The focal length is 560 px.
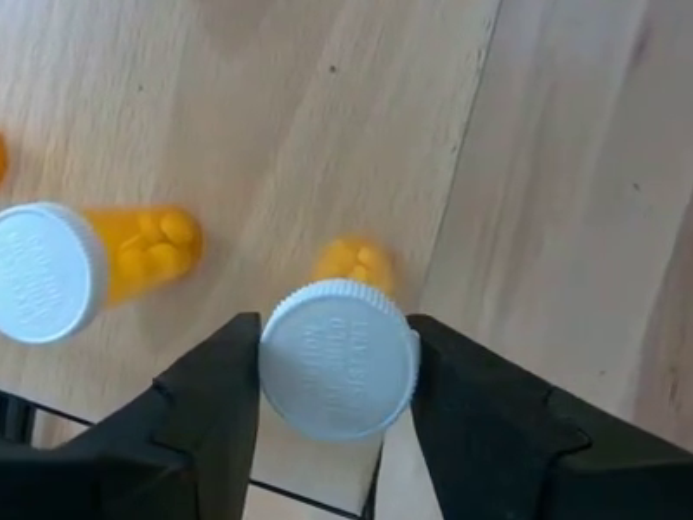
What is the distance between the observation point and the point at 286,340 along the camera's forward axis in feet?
0.308

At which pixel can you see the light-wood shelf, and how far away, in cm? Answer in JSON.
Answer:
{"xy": [252, 84], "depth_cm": 15.2}

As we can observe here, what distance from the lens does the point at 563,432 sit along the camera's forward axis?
6.6cm

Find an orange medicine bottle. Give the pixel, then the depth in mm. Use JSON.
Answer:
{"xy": [338, 352], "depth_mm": 93}

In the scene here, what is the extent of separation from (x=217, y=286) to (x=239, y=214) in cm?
2.2

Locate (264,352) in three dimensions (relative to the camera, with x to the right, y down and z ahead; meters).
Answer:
(-0.014, 0.016, 0.094)

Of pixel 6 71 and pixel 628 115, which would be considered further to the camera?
pixel 628 115

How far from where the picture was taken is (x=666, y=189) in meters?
0.284

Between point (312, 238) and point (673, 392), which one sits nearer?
point (312, 238)

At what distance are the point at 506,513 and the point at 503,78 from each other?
0.827 feet

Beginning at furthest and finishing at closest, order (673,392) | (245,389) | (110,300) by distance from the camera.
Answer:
(673,392), (110,300), (245,389)

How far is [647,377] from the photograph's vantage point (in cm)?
29.7

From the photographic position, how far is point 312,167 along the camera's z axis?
0.502ft

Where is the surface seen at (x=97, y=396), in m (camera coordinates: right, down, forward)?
(-0.078, 0.043, 0.170)

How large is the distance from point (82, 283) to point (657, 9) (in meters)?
0.287

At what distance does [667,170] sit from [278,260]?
217mm

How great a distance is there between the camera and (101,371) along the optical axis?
169mm

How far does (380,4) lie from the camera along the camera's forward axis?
14.5 cm

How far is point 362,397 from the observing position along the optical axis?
94mm
